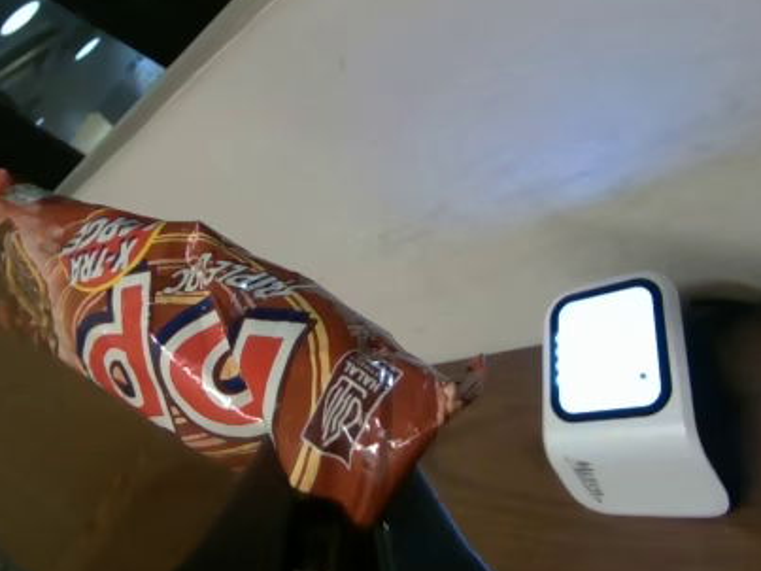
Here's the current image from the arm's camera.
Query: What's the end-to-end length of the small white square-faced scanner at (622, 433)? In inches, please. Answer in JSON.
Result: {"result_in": 5.2}
